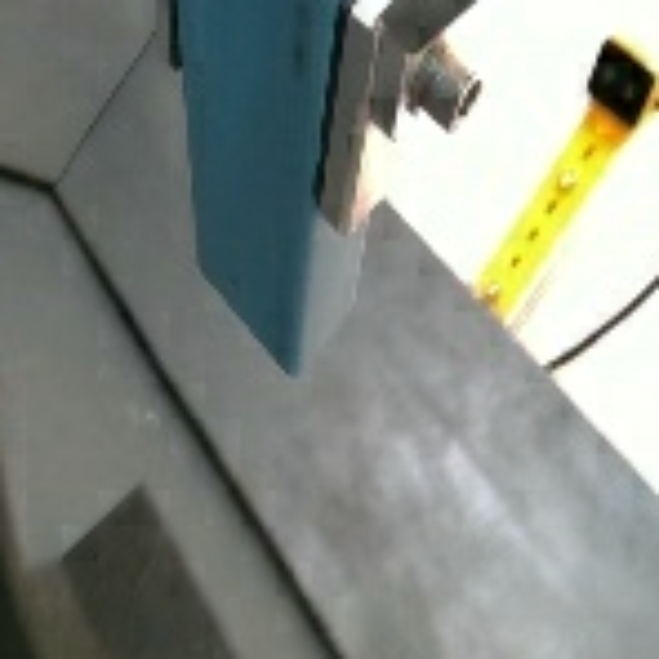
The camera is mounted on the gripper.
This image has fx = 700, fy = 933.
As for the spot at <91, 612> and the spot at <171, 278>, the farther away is the spot at <171, 278>.
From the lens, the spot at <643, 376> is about 53.0 centimetres away.
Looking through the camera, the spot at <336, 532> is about 40.5 centimetres away.
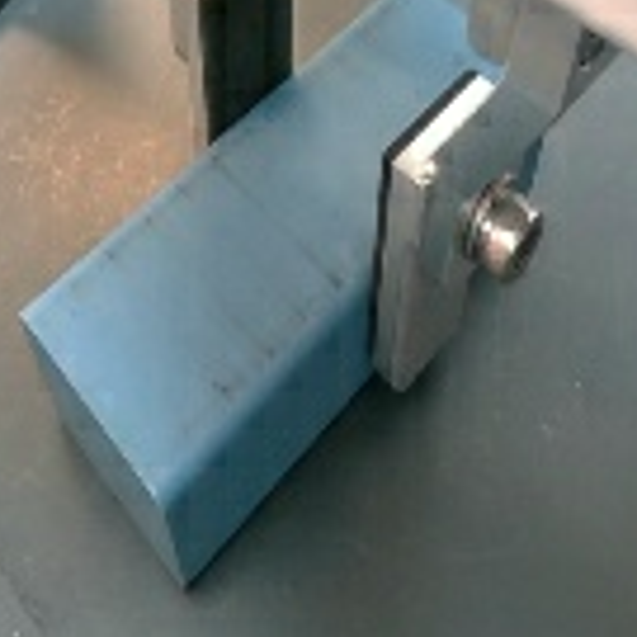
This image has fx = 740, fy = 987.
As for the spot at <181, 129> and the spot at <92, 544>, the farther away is the spot at <181, 129>.
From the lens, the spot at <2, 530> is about 13.1 centimetres away.
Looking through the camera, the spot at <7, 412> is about 14.3 centimetres away.
